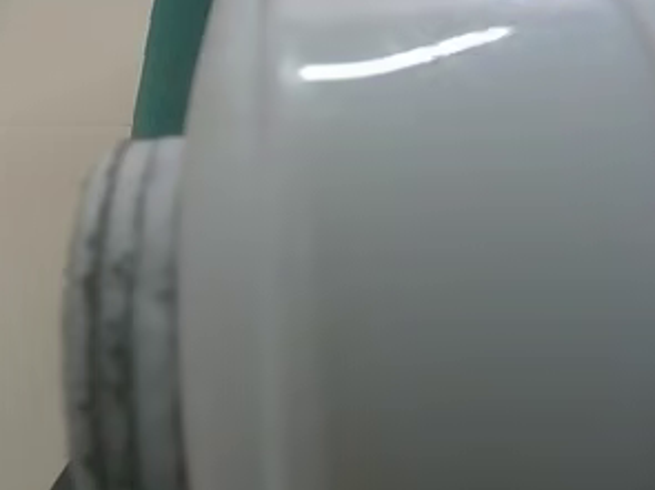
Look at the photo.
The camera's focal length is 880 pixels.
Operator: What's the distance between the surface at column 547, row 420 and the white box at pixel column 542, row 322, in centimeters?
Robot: 0.5 cm.
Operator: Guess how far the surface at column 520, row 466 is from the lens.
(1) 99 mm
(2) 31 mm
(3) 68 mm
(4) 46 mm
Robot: (4)
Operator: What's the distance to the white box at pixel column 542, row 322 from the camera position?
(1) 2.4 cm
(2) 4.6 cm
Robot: (2)
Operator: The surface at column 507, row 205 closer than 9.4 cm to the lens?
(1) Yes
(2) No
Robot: (1)
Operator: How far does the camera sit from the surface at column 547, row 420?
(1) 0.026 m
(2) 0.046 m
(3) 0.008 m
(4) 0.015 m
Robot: (2)
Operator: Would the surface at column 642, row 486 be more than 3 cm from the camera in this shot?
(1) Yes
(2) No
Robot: (1)
